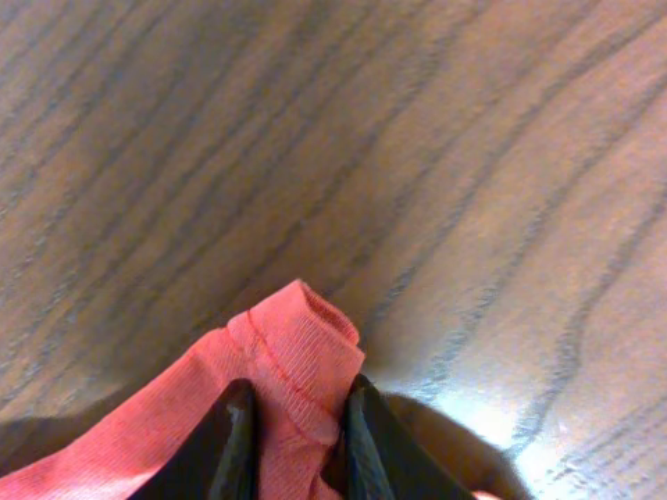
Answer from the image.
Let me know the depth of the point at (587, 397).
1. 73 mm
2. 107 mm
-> 2.
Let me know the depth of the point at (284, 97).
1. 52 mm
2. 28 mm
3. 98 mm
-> 3.
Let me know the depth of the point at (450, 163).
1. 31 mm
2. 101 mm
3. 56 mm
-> 2.
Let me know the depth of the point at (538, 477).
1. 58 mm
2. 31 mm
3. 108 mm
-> 3.
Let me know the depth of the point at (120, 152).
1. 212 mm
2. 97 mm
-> 2.
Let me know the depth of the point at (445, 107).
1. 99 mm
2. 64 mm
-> 1.
